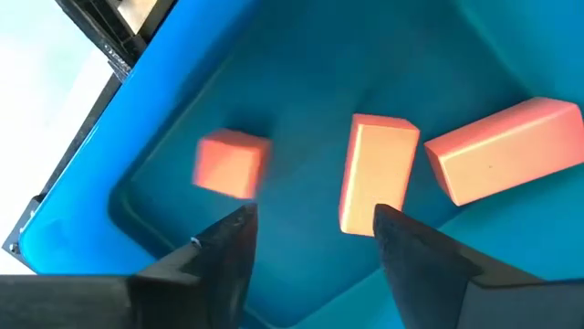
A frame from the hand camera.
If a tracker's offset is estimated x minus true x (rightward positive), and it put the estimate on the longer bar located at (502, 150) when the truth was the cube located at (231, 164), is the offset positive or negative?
positive
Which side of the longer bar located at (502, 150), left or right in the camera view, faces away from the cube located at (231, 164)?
right
